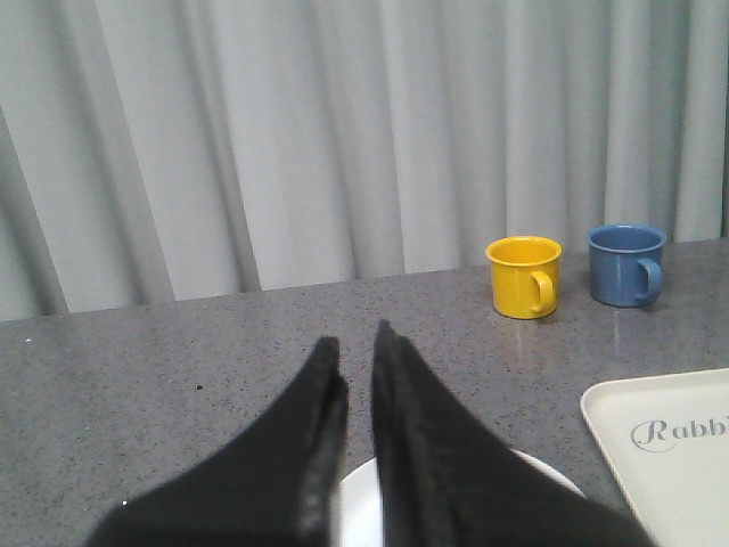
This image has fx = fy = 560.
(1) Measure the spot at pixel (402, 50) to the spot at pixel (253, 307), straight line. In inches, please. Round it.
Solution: 14 inches
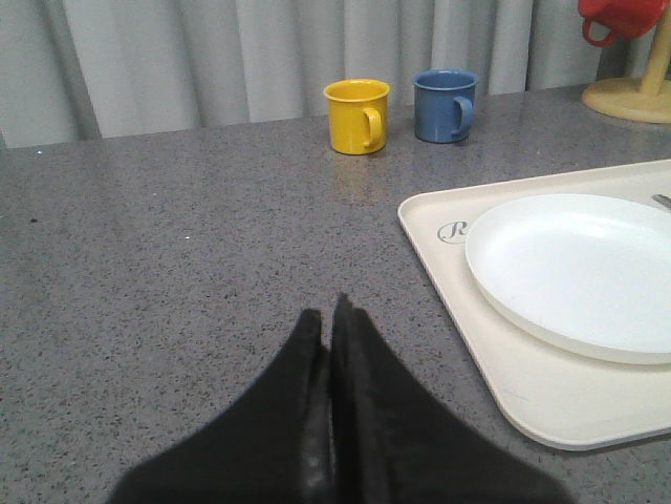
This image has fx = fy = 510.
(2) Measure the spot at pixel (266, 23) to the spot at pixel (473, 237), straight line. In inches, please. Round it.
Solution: 16 inches
